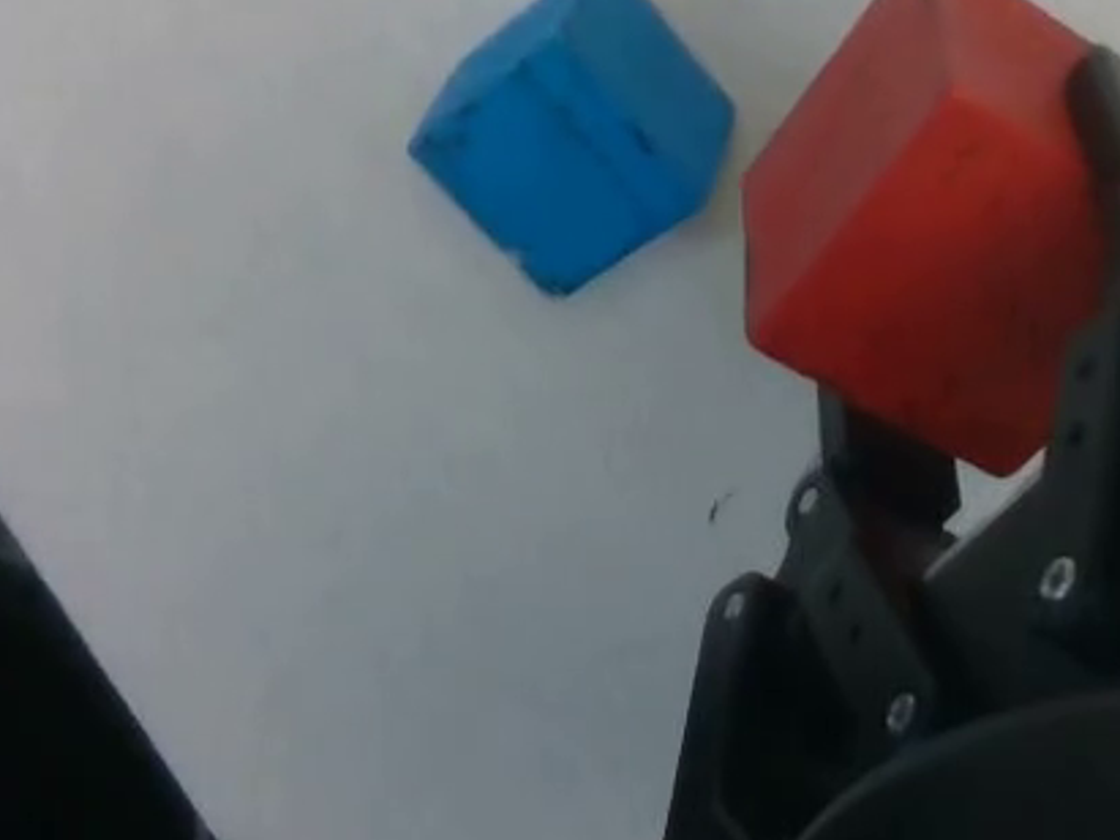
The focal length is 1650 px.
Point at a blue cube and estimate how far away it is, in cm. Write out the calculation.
Position in the image: (573, 121)
Opposite edges: (474, 221), (686, 50)
Span in pixels = sqrt((686 - 474)^2 + (221 - 50)^2) = 272 px
Actual span: about 6.6 cm
Depth = focal length * actual span / span in pixels = 1650 * 6.6 / 272 = 40.0 cm
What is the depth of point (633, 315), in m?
0.45
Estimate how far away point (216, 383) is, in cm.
48.4
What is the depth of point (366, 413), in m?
0.48
